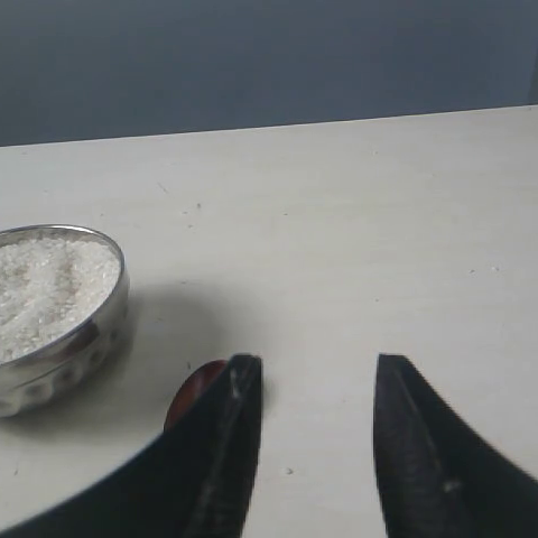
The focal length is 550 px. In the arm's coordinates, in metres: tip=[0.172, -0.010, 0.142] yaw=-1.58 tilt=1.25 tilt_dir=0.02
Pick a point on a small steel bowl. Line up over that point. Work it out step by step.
Small steel bowl: at (7, 389)
Spot straight below the gripper: below the picture
Error right in the picture ≈ -0.166 m
Error up in the picture ≈ 0.101 m
Picture right, in the arm's axes = (cos(yaw), sin(yaw)) = (cos(-1.58), sin(-1.58)) = (-0.009, -1.000)
Picture up, in the arm's axes = (-sin(yaw), cos(yaw)) = (1.000, -0.009)
Move = error right · picture right + error up · picture up = -0.166 · (-0.009, -1.000) + 0.101 · (1.000, -0.009) = (0.102, 0.165) m
New position = tip + move = (0.172, -0.010) + (0.102, 0.165) = (0.274, 0.155) m
Length of the move = √(0.102² + 0.165²) = 0.194 m
Lined up already (within 0.02 m)? 0.194 ≥ 0.02, so no
